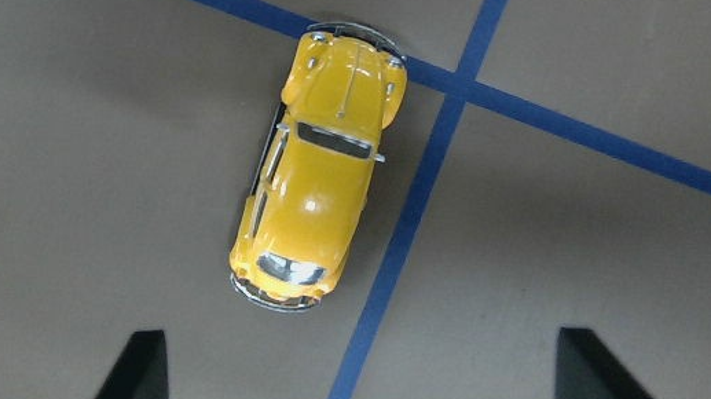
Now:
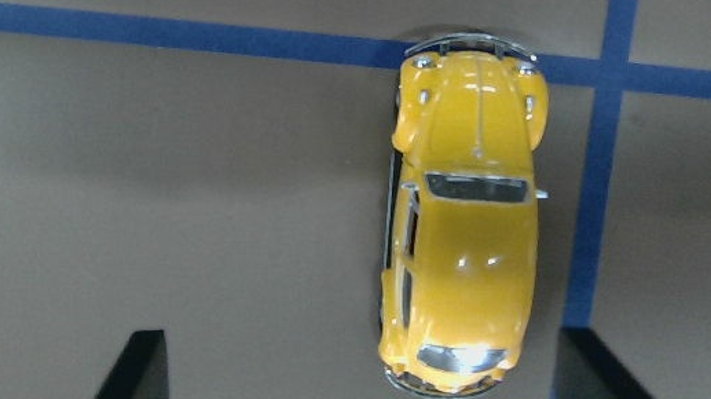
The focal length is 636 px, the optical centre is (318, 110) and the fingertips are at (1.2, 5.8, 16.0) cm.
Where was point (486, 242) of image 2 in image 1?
[330, 183]
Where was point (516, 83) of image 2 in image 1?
[384, 71]
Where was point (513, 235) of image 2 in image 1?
[351, 183]
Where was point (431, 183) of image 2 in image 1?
[300, 129]
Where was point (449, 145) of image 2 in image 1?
[320, 104]
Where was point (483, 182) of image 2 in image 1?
[339, 138]
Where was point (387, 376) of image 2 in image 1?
[230, 280]
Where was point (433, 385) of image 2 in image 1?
[266, 293]
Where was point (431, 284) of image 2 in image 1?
[280, 206]
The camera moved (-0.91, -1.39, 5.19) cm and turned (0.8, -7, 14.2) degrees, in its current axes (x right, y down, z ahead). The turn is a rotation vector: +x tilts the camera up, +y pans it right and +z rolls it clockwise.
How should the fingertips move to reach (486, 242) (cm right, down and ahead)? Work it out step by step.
Same point in image 1: (330, 183)
Lens distortion: small
Corrected for the turn = (330, 183) rotated by (-0.8, 7, -14.2) degrees = (427, 178)
Shift in y = 178 - 242 = -64 px
Pixels from centre = 178 - 110 = 68 px
Depth = (focal length * move down - pixels from centre * move ahead) / shift = (636 * (-1.39) - 68 * 5.19) / (-64) = (-884.04 - 352.92) / (-64) = -1236.96 / (-64) = 19.3 cm
Right of the camera = (x - centre x) * depth / focal length = (486 - 318) * 19.3 / 636 = 5.1 cm
Down from the camera = (y - centre y) * depth / focal length = (242 - 110) * 19.3 / 636 = 4.0 cm
Offset = (right, down, depth) - fingertips = (5.1, 4.0, 19.3) - (1.2, 5.8, 16.0) = (3.9, -1.8, 3.3) cm
Between the fingers? no
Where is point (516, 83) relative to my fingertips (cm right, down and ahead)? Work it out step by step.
Same point in image 1: (384, 71)
Lens distortion: small
Corrected for the turn = (384, 71) rotated by (-0.8, 7, -14.2) degrees = (452, 54)
Shift in x = 452 - 516 = -64 px
Pixels from centre = 452 - 318 = 134 px
Depth = (focal length * move right - pixels from centre * move ahead) / shift = (636 * (-0.91) - 134 * 5.19) / (-64) = (-578.76 - 695.46) / (-64) = -1274.22 / (-64) = 19.9 cm
Right of the camera = (x - centre x) * depth / focal length = (516 - 318) * 19.9 / 636 = 6.2 cm
Down from the camera = (y - centre y) * depth / focal length = (83 - 110) * 19.9 / 636 = -0.8 cm
Offset = (right, down, depth) - fingertips = (6.2, -0.8, 19.9) - (1.2, 5.8, 16.0) = (5.0, -6.6, 3.9) cm
Between the fingers? no
